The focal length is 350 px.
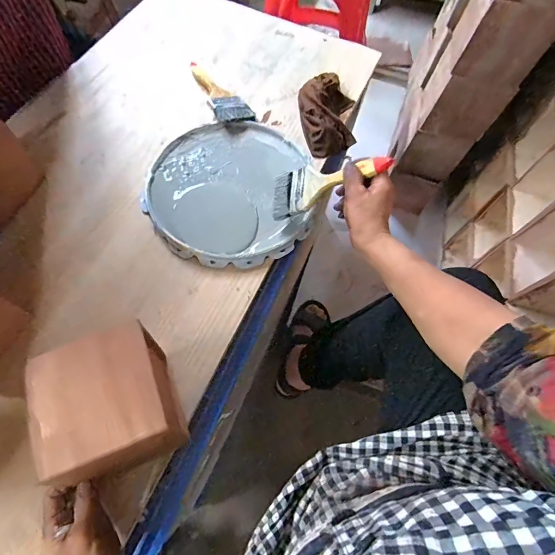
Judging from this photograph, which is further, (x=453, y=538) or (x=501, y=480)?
(x=501, y=480)

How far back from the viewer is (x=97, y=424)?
33.0 centimetres

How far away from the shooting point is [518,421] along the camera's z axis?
0.298 m

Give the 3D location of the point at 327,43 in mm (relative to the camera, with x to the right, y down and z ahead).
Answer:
(107, -514, 783)

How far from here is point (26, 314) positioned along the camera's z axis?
1.659 feet

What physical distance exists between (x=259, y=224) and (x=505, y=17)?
0.500 m

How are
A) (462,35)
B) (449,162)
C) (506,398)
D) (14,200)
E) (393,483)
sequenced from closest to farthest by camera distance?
(506,398) → (393,483) → (14,200) → (462,35) → (449,162)

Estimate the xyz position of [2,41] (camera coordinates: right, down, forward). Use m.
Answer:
(-0.504, -0.431, 0.620)

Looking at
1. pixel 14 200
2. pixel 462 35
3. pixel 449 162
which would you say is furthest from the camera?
pixel 449 162

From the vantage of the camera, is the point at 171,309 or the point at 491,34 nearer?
the point at 171,309

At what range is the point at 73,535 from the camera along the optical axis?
339mm

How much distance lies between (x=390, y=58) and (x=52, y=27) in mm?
1278

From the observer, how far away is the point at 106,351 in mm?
356

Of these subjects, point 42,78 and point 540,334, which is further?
point 42,78

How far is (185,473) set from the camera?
45.9cm

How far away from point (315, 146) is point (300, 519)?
1.946ft

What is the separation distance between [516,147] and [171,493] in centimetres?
90.7

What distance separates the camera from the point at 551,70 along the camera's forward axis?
0.685 m

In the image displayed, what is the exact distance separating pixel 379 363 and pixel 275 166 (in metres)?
0.428

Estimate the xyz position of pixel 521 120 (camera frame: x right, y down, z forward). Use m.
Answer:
(0.502, -0.325, 0.756)

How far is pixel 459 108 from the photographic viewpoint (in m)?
0.729

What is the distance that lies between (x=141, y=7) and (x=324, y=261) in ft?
2.448

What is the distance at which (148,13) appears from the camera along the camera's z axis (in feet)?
2.646
